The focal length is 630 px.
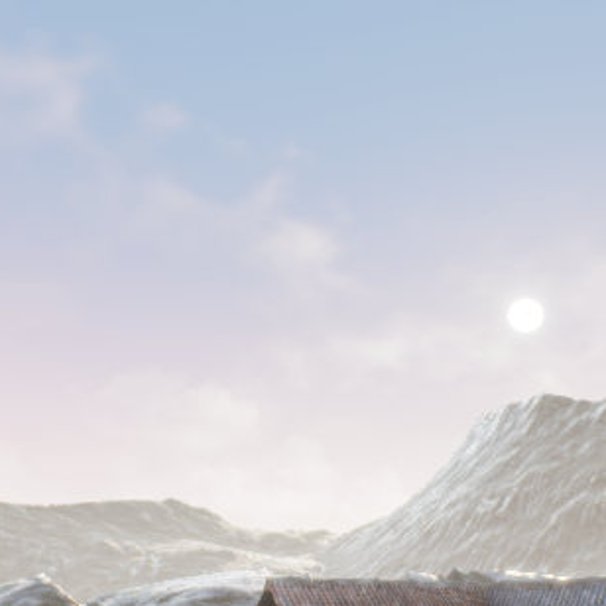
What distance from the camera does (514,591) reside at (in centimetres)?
1790

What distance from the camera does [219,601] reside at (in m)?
31.3

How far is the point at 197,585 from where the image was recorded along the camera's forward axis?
33346 mm

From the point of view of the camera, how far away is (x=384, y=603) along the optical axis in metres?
16.4

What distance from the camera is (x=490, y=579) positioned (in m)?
33.4

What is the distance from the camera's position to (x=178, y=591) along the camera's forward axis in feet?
107

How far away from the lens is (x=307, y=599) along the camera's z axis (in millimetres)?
15404

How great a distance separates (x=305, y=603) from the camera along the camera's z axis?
15.2 m

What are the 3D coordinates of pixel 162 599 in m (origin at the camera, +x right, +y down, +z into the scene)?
(-7.42, 16.20, 31.83)

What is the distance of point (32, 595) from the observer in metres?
29.8

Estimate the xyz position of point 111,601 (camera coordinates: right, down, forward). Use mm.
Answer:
(-11239, 18081, 35371)
